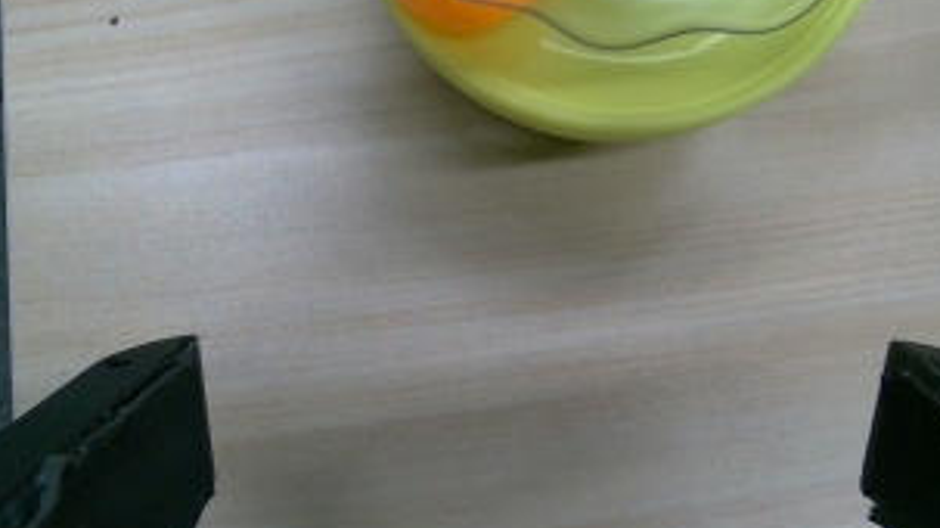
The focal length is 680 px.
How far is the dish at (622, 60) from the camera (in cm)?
10.6
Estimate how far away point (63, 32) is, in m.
0.14
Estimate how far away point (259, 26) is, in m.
0.14
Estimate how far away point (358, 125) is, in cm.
14.1
